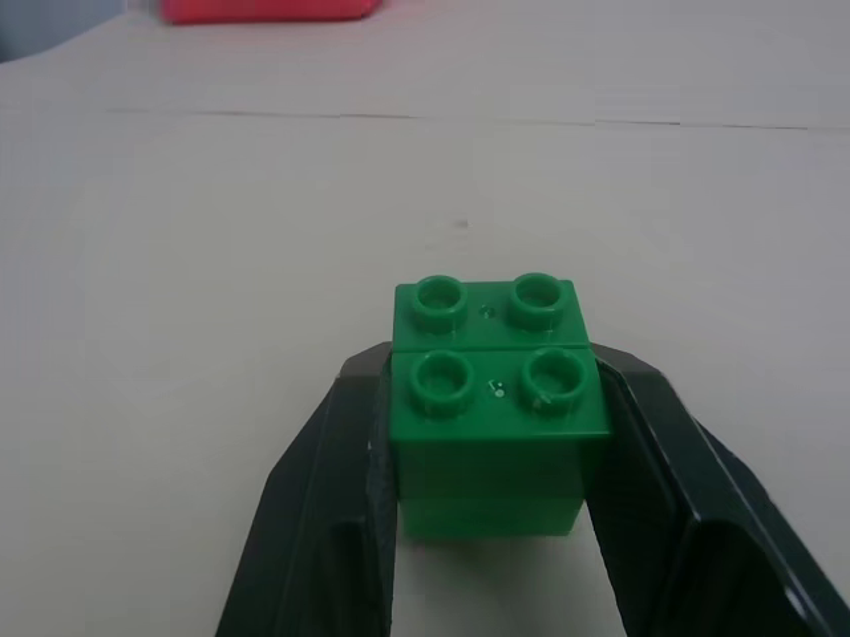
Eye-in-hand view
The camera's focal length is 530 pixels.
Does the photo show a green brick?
yes

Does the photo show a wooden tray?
no

